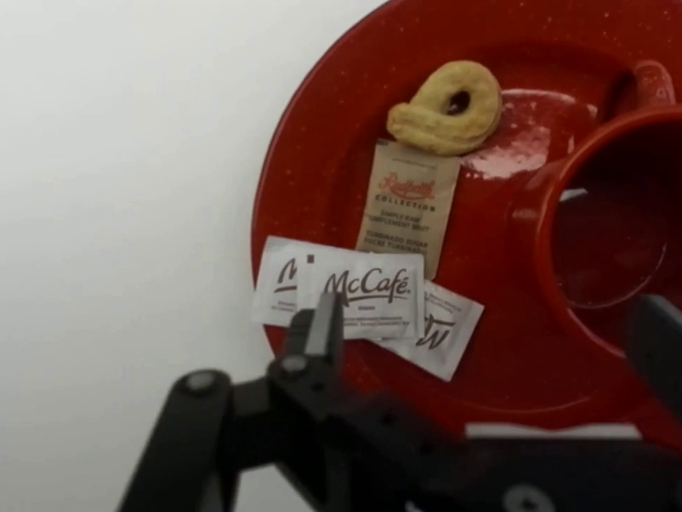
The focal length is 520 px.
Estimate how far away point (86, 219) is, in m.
0.278
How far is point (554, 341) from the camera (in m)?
0.267
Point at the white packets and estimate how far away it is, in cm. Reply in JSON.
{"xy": [373, 295], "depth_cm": 25.7}
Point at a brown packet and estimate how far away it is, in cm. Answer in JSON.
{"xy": [411, 206], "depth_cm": 26.1}
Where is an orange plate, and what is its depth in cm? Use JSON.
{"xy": [312, 164], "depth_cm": 25.1}
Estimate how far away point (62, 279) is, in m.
0.281
